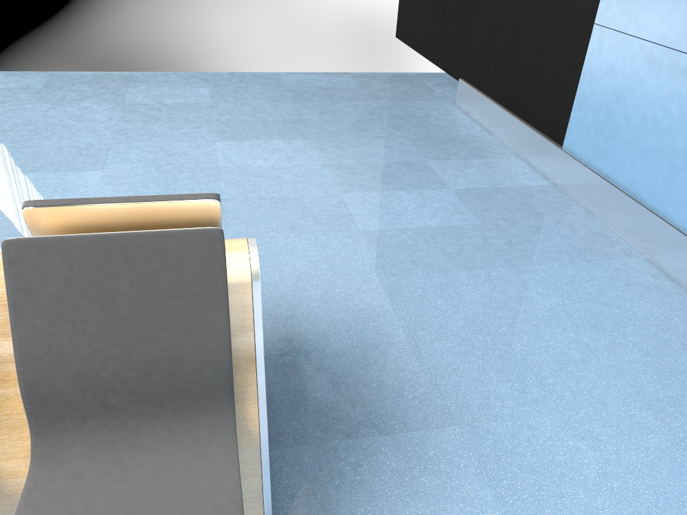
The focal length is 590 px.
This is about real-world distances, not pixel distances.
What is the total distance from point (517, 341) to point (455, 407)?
1.73 ft

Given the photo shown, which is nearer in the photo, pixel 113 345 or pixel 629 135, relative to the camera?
pixel 113 345

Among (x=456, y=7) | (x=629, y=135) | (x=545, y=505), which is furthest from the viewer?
(x=456, y=7)

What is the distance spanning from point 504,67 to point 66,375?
4958 mm

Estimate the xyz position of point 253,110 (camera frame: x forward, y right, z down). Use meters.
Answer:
(5.11, -0.78, -1.26)

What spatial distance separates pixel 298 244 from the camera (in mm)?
3181

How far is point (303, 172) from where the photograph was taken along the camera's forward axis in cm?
403

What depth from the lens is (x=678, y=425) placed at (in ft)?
7.19

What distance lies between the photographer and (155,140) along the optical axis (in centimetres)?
438

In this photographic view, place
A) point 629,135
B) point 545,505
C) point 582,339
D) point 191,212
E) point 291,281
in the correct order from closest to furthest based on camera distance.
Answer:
point 191,212 < point 545,505 < point 582,339 < point 291,281 < point 629,135

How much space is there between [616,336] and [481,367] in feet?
2.28

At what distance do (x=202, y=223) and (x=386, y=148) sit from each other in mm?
3039

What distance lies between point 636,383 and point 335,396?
3.96 ft

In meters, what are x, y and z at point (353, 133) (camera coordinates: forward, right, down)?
(4.77, 0.08, -1.00)

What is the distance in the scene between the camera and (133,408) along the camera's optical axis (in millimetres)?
1481

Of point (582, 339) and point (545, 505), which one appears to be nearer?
point (545, 505)

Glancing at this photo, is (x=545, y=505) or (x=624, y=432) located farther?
(x=624, y=432)

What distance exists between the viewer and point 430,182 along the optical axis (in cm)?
400

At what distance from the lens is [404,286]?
289cm

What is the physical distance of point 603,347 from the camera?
101 inches

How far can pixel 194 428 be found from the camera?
1524mm

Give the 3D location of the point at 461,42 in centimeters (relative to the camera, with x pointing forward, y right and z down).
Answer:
(625, 124, -226)

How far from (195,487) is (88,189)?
2.70 meters
